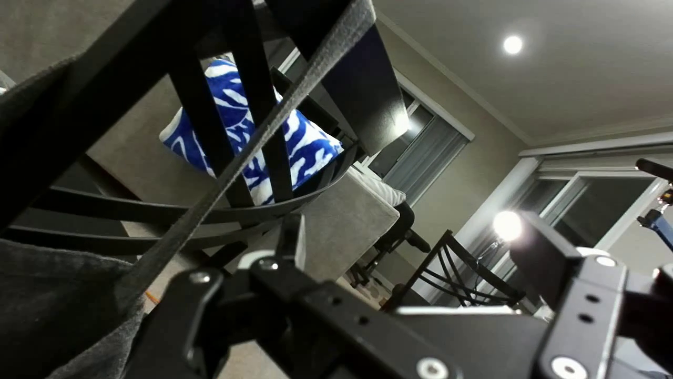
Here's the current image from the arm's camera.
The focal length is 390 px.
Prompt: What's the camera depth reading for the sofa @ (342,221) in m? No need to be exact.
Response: 1.5 metres.

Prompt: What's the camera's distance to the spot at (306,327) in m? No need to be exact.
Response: 0.1 metres.

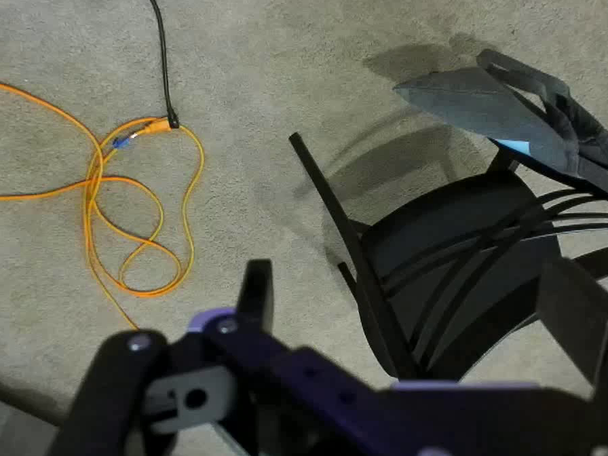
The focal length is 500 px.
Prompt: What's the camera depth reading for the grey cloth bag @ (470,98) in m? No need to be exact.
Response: 0.9 metres.

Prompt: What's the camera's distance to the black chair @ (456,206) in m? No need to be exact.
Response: 1.0 metres.

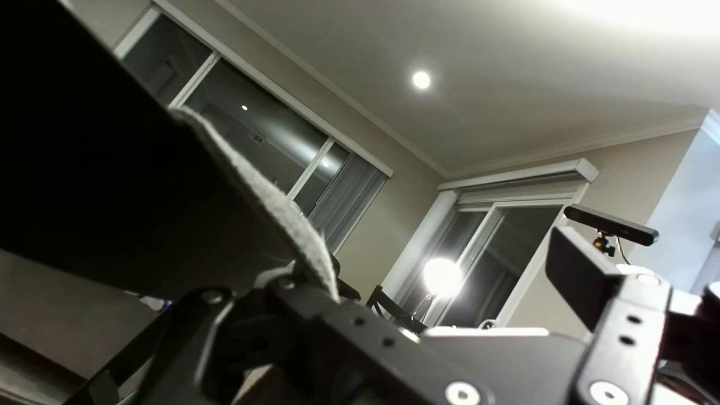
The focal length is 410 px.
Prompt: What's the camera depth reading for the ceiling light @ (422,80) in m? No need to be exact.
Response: 3.5 metres.

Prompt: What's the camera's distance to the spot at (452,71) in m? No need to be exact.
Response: 3.2 metres.

